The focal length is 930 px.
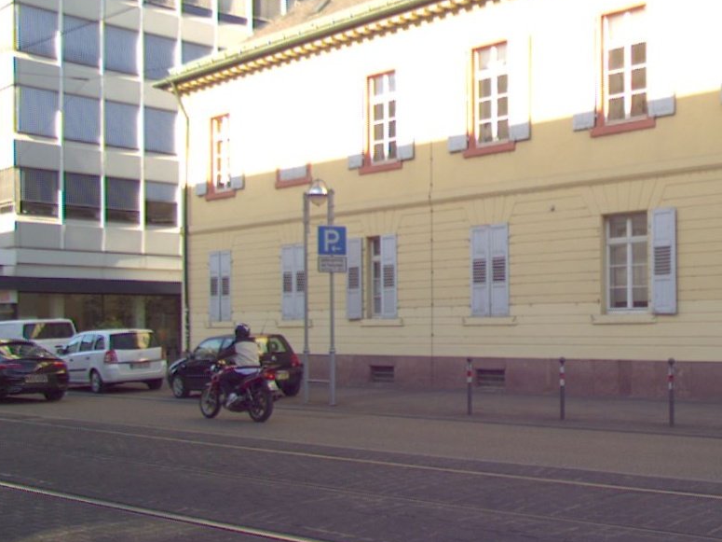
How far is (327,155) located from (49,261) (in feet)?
64.4

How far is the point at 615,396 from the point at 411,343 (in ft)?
19.4

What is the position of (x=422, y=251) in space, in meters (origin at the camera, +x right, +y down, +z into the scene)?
(1.51, -0.45, 22.39)

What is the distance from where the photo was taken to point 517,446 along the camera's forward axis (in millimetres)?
11998

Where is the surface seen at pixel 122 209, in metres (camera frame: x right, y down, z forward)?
(-10.18, -2.56, 42.84)

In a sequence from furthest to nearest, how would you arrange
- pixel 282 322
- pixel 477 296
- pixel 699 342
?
pixel 282 322
pixel 477 296
pixel 699 342

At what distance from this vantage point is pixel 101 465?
10815 mm

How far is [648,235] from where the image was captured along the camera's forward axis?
1782cm

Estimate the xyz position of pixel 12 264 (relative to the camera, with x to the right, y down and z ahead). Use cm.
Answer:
(-1323, -20, 3842)

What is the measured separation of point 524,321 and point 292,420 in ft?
21.5

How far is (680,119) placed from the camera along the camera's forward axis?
56.8ft

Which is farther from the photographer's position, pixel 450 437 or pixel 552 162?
pixel 552 162

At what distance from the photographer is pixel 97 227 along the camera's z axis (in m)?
42.1

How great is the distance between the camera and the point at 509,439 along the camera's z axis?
42.4ft

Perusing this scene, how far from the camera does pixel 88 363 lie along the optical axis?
83.4 feet

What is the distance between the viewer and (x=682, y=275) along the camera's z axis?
17.2 m

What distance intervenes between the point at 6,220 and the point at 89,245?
127 inches

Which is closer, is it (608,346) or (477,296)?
(608,346)

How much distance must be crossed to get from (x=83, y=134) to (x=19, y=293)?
7.50m

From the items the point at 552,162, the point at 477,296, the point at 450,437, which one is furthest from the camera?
the point at 477,296

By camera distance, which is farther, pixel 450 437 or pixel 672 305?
pixel 672 305

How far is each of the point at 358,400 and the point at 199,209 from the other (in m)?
11.2

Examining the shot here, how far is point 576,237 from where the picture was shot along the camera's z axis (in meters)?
19.1
